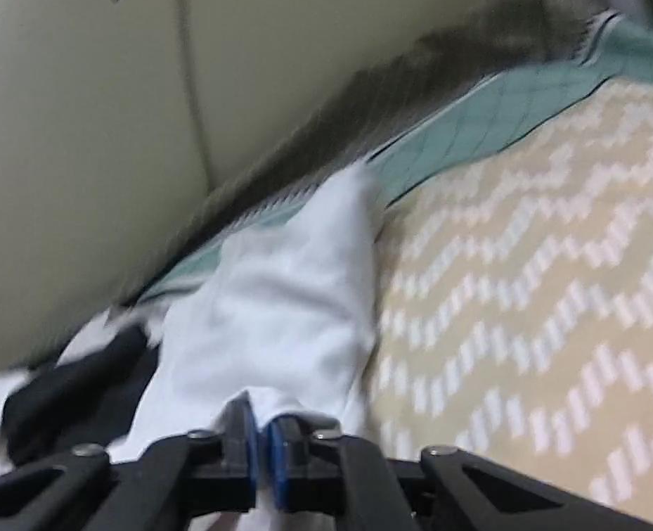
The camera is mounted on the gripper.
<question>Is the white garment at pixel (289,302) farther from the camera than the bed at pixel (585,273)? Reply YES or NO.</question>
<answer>YES</answer>
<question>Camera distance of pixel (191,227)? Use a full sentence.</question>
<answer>The camera's distance to pixel (191,227) comes out to 17.7 inches.</answer>
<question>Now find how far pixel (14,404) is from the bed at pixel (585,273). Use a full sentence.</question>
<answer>Measured point to point, the bed at pixel (585,273) and pixel (14,404) are 14.0 inches apart.</answer>
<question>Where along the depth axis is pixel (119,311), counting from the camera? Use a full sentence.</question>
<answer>Looking through the camera, pixel (119,311) is about 17.8 inches away.</answer>
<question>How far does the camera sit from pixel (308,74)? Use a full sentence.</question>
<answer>From where the picture was taken, pixel (308,74) is about 16.4 inches away.</answer>
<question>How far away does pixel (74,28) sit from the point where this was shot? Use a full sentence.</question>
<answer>Along the camera's viewing axis, pixel (74,28) is 15.0 inches out.</answer>
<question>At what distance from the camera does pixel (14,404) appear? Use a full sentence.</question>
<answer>From the lens, pixel (14,404) is about 12.0 inches away.</answer>
